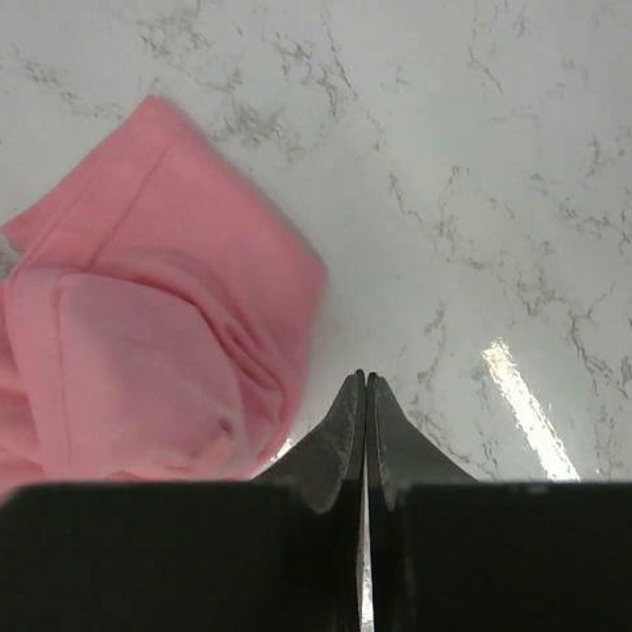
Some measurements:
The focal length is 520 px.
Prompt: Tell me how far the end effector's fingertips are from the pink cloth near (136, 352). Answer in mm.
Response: About 136 mm

